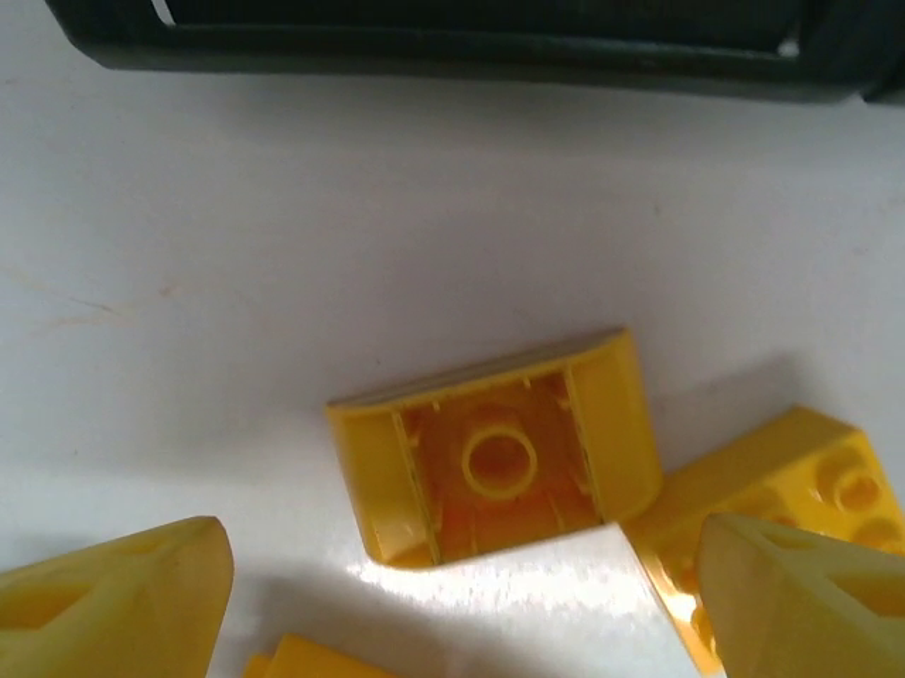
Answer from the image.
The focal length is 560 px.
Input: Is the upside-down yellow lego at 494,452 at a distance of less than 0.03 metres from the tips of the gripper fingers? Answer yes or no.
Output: yes
